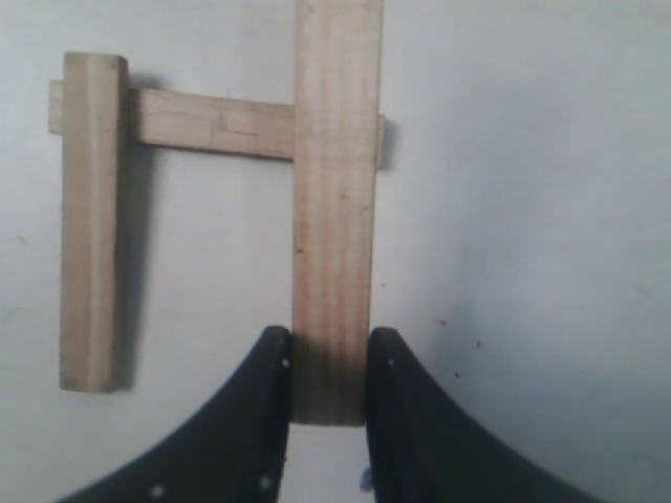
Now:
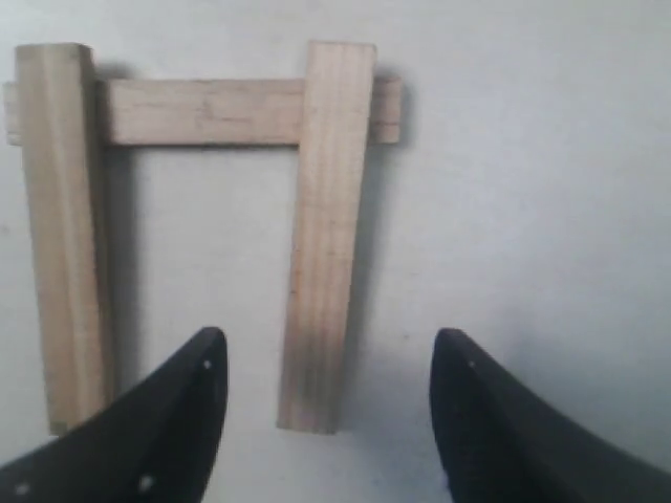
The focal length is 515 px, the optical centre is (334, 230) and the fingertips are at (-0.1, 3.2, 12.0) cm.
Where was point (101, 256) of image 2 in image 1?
[120, 234]
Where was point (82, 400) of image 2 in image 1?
[92, 360]
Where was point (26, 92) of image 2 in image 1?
[70, 91]
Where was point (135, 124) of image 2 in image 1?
[160, 127]
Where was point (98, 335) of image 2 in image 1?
[111, 304]
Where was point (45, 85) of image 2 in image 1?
[87, 87]
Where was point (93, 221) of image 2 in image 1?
[117, 205]
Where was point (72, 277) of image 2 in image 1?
[94, 251]
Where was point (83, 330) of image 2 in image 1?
[99, 298]
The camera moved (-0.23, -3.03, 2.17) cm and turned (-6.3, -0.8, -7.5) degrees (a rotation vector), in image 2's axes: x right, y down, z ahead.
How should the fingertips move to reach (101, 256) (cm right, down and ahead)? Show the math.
Same point in image 1: (120, 234)
Lens distortion: small
Corrected for the turn = (120, 234) rotated by (6.3, 0.8, 7.5) degrees = (132, 150)
Disparity in y = 150 - 256 = -106 px
Pixels from centre = 150 - 230 = -80 px
Depth = (focal length * move down - pixels from centre * move ahead) / disparity = (515 * (-3.03) - (-80) * 2.17) / (-106) = (-1560.45 - (-173.6)) / (-106) = -1386.85 / (-106) = 13.1 cm
Right of the camera = (x - centre x) * depth / focal length = (101 - 334) * 13.1 / 515 = -5.9 cm
Down from the camera = (y - centre y) * depth / focal length = (256 - 230) * 13.1 / 515 = 0.7 cm
From the fingertips = (right, down, depth) - fingertips = (-5.9, 0.7, 13.1) - (-0.1, 3.2, 12.0) = (-5.8, -2.5, 1.1) cm
Is that point where the fingertips would close? no
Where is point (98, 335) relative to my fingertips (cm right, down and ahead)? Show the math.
Same point in image 1: (111, 304)
Lens distortion: small
Corrected for the turn = (111, 304) rotated by (6.3, 0.8, 7.5) degrees = (117, 218)
Disparity in y = 218 - 335 = -117 px
Pixels from centre = 218 - 230 = -12 px
Depth = (focal length * move down - pixels from centre * move ahead) / disparity = (515 * (-3.03) - (-12) * 2.17) / (-117) = (-1560.45 - (-26.04)) / (-117) = -1534.41 / (-117) = 13.1 cm
Right of the camera = (x - centre x) * depth / focal length = (98 - 334) * 13.1 / 515 = -6.0 cm
Down from the camera = (y - centre y) * depth / focal length = (335 - 230) * 13.1 / 515 = 2.7 cm
From the fingertips = (right, down, depth) - fingertips = (-6.0, 2.7, 13.1) - (-0.1, 3.2, 12.0) = (-5.9, -0.5, 1.1) cm
Is that point where the fingertips would close? no
